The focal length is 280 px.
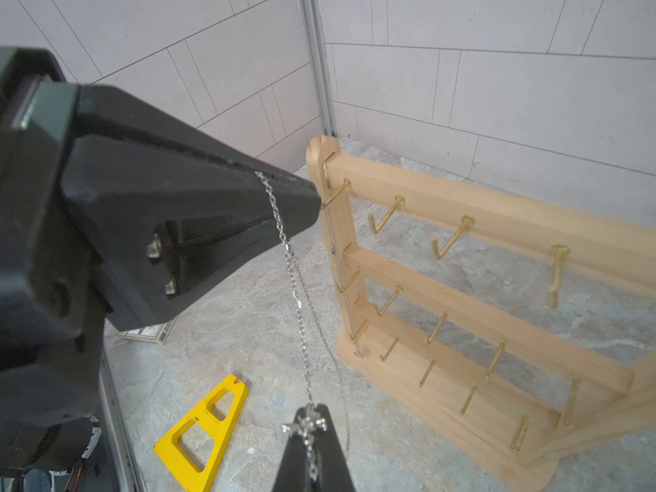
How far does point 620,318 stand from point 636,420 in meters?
0.28

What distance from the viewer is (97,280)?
77 millimetres

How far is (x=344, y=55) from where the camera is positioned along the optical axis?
0.66 m

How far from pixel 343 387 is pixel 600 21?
1.705 ft

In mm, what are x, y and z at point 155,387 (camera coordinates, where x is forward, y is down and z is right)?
(415, 211, -278)

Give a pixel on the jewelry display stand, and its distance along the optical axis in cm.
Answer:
(482, 238), 15.7 cm

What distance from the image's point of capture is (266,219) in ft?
0.38

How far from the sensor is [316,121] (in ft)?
2.62

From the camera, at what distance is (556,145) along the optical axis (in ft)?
1.51

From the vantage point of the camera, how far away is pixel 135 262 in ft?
0.26

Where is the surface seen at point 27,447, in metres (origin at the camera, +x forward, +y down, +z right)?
(0.276, 0.211, -0.339)

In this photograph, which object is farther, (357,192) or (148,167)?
(357,192)

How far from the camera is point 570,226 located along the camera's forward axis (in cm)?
12.9

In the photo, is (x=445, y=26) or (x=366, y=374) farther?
(x=445, y=26)

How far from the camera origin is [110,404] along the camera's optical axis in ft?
1.32

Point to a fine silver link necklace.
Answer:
(291, 264)

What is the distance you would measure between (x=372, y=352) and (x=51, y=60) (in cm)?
37.7

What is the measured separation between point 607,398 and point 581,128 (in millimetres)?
399

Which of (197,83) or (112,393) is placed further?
(197,83)
